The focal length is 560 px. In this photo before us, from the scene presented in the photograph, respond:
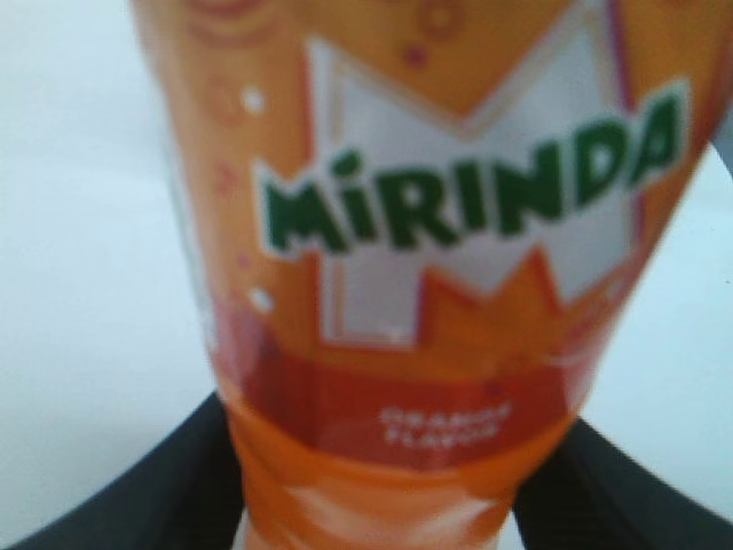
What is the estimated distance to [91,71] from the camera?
0.348 metres

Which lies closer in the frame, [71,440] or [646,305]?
[71,440]

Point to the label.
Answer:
[458, 205]

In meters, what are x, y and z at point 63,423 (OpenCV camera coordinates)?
(-0.094, 0.052, 0.176)

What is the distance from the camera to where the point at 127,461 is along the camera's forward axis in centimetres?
16.9

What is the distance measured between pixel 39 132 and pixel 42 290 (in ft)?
0.395

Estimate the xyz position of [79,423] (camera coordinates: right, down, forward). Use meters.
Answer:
(-0.089, 0.052, 0.176)

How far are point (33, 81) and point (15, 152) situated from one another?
0.077 metres

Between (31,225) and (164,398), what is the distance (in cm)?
11.3

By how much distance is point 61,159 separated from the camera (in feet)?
0.914

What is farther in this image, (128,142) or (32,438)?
(128,142)

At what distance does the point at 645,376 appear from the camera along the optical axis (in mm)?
208

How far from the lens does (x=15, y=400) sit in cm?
17.9

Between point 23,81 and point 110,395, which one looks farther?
point 23,81

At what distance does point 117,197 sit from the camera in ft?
0.852

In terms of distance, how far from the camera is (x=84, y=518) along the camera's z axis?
73 millimetres

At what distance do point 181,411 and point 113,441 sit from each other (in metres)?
0.021

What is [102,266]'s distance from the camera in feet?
0.747
